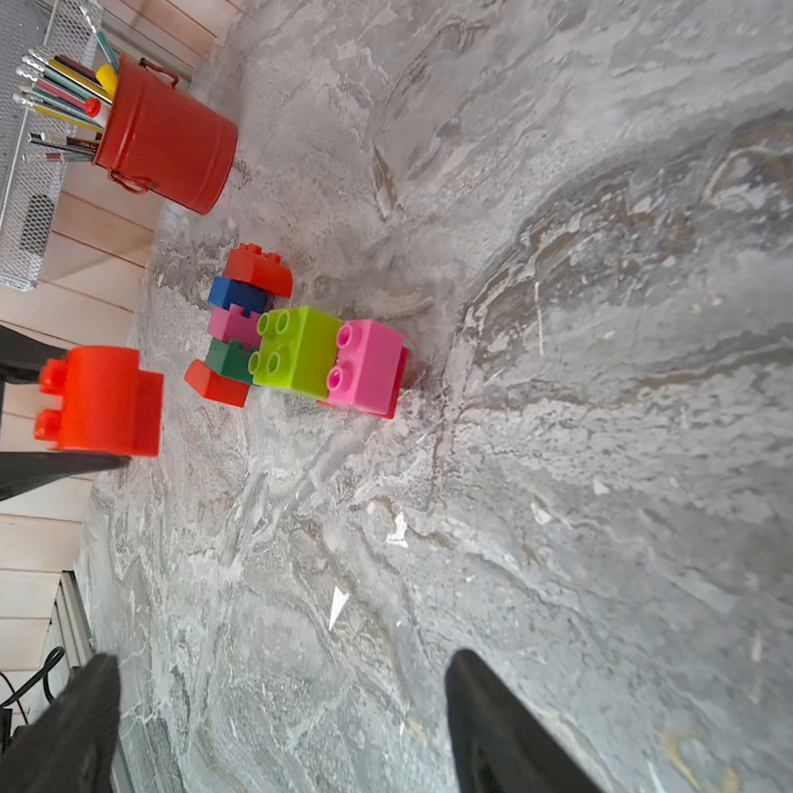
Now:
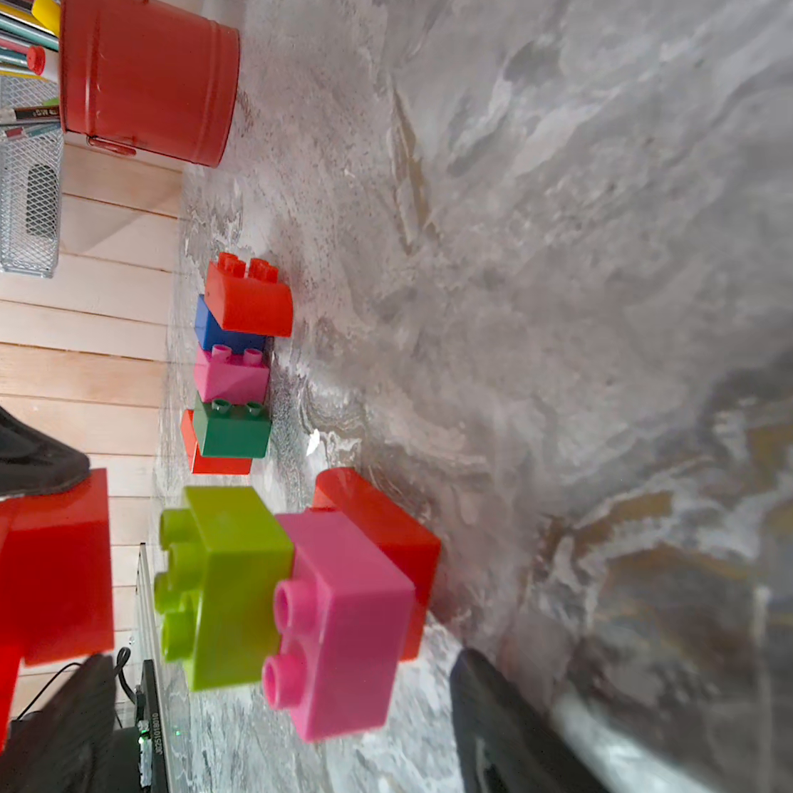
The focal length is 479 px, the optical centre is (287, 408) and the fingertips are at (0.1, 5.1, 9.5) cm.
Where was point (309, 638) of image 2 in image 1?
[356, 354]
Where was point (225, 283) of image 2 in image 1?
[250, 256]
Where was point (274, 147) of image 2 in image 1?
[274, 190]
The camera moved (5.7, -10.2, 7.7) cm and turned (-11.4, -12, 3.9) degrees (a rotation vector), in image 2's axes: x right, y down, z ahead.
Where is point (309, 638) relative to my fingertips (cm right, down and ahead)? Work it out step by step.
Same point in image 1: (356, 354)
Lens distortion: small
Without the rotation = (356, 354) rotated by (11.4, 12, -3.9) degrees = (462, 239)
Disparity in y = 239 - 638 = -399 px
Pixels from centre = 239 - 408 = -169 px
Depth = (focal length * move down - pixels from centre * move ahead) / disparity = (479 * (-10.2) - (-169) * 7.7) / (-399) = (-4885.8 - (-1301.3)) / (-399) = -3584.5 / (-399) = 9.0 cm
Right of the camera: about 0.4 cm
Down from the camera: about 4.0 cm
Offset = (right, down, depth) - fingertips = (0.4, 4.0, 9.0) - (0.1, 5.1, 9.5) = (0.3, -1.1, -0.5) cm
Is that point where the fingertips would close? maybe
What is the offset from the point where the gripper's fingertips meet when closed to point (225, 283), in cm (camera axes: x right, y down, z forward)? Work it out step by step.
Same point in image 1: (250, 256)
Lens distortion: small
Without the rotation = (250, 256) rotated by (11.4, 12, -3.9) degrees = (337, 141)
Disparity in y = 141 - 283 = -142 px
Pixels from centre = 141 - 408 = -267 px
Depth = (focal length * move down - pixels from centre * move ahead) / disparity = (479 * (-10.2) - (-267) * 7.7) / (-142) = (-4885.8 - (-2055.9)) / (-142) = -2829.9 / (-142) = 19.9 cm
Right of the camera: about -2.6 cm
Down from the camera: about -4.9 cm
Offset = (right, down, depth) - fingertips = (-2.6, -4.9, 19.9) - (0.1, 5.1, 9.5) = (-2.7, -10.0, 10.4) cm
Is that point where the fingertips would close? no
